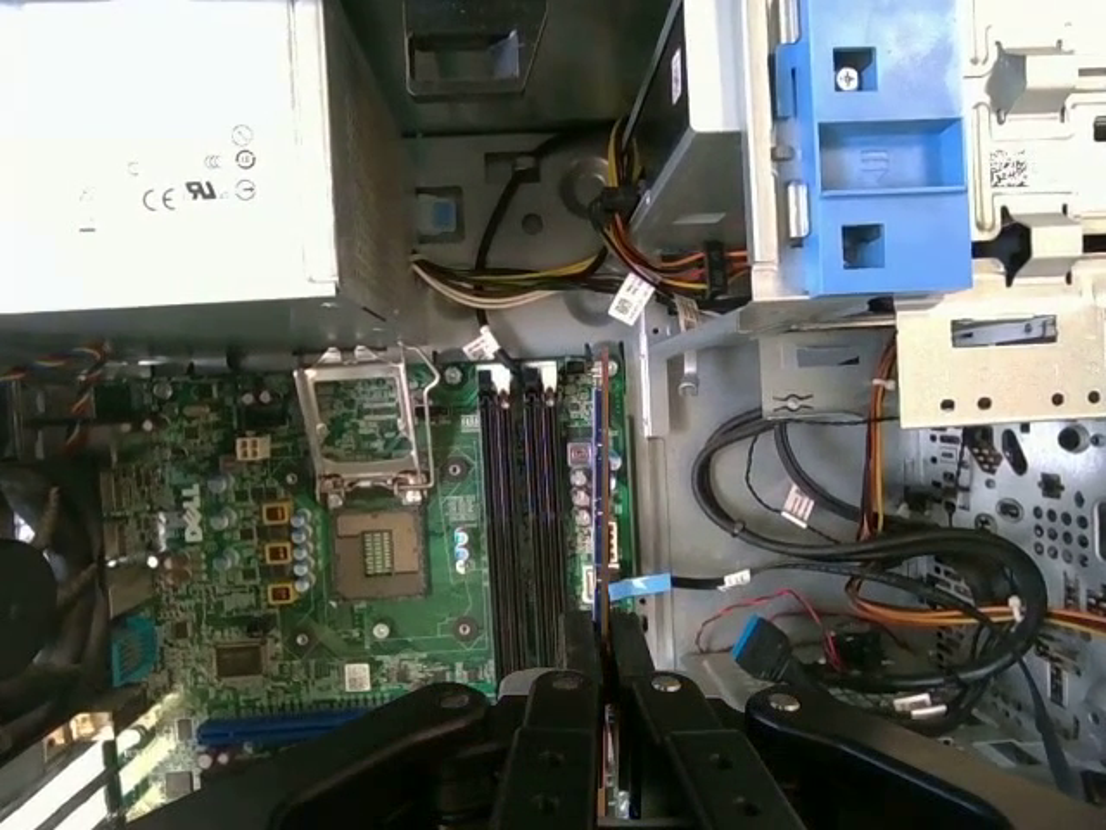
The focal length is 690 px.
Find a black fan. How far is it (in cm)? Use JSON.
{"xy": [52, 597], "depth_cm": 23.6}
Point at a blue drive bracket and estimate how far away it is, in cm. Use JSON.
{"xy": [870, 108], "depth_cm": 16.7}
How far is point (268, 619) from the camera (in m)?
0.316
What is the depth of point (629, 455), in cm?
33.0
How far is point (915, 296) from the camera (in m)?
0.174
